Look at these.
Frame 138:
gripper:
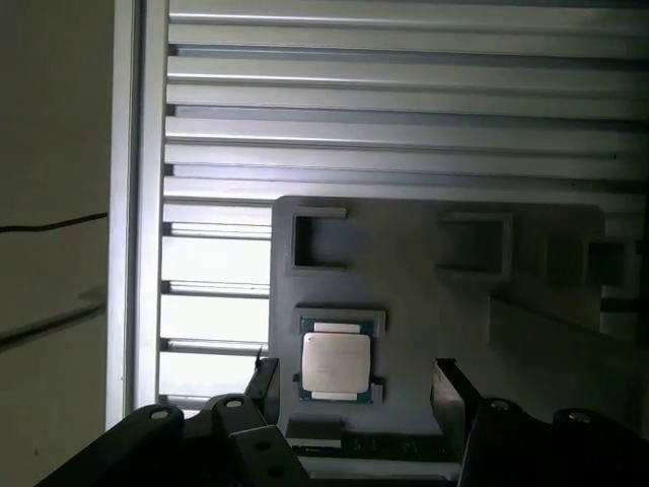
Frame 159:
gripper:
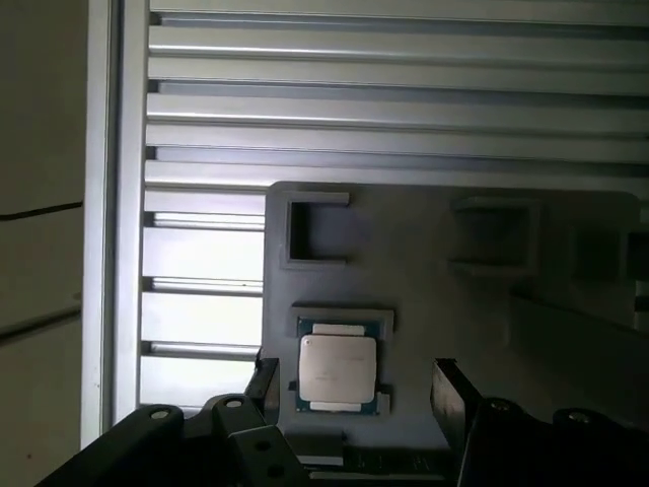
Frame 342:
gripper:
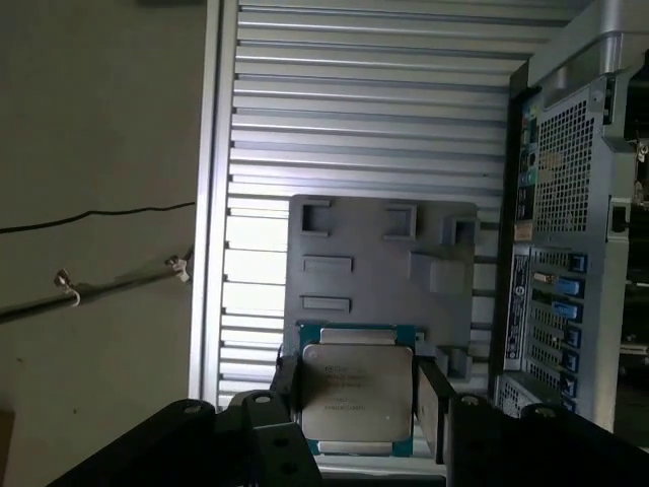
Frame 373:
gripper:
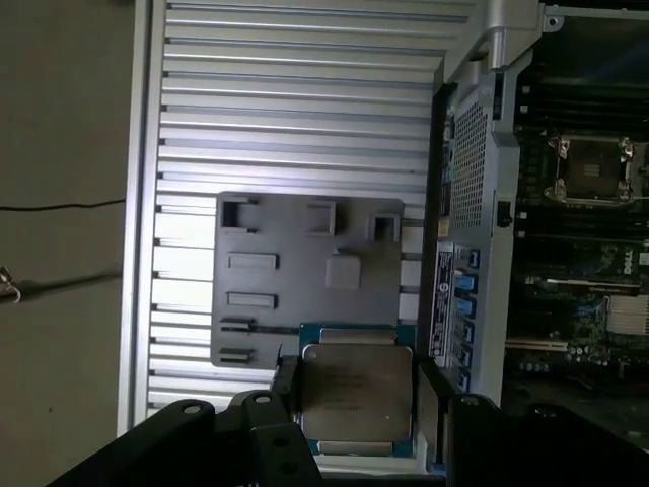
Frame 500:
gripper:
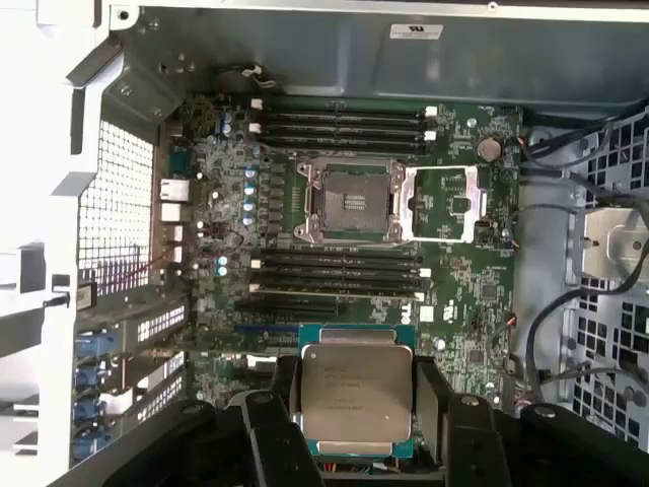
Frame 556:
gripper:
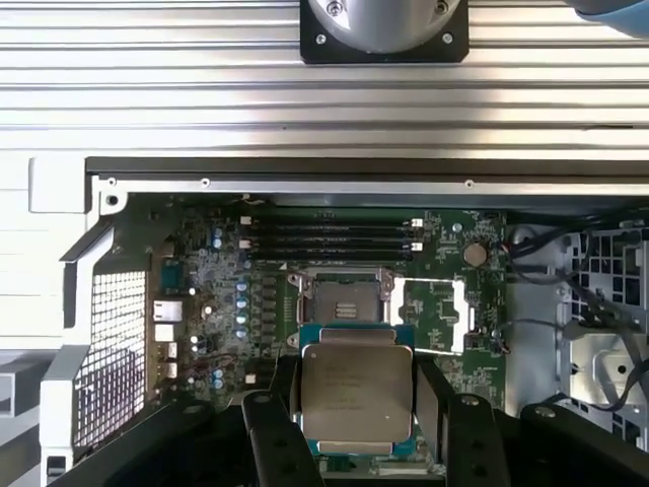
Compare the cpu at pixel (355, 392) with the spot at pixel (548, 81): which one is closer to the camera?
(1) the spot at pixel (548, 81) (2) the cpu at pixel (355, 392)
2
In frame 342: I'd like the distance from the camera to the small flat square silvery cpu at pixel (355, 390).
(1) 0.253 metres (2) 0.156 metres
2
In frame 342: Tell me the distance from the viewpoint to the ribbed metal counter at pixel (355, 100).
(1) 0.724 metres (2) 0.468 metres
2
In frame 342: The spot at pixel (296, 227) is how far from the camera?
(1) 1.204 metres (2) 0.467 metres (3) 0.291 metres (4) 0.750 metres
2
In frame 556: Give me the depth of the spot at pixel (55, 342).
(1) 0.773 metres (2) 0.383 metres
2
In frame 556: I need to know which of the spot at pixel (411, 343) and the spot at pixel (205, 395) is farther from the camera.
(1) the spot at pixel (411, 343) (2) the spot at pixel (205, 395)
2
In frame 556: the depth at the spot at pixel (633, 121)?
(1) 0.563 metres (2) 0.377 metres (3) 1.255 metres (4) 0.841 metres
2
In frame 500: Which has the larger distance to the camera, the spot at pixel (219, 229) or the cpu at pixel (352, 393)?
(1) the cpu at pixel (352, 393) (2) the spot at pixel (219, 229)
2
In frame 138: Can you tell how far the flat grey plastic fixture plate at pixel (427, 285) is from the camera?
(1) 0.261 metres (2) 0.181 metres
1
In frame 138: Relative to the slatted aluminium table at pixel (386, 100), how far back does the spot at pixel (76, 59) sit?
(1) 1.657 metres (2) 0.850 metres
2
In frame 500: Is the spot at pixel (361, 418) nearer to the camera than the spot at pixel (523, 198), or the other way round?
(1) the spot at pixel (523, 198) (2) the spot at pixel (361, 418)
2
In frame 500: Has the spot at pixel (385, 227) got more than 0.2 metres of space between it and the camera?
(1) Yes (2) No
1
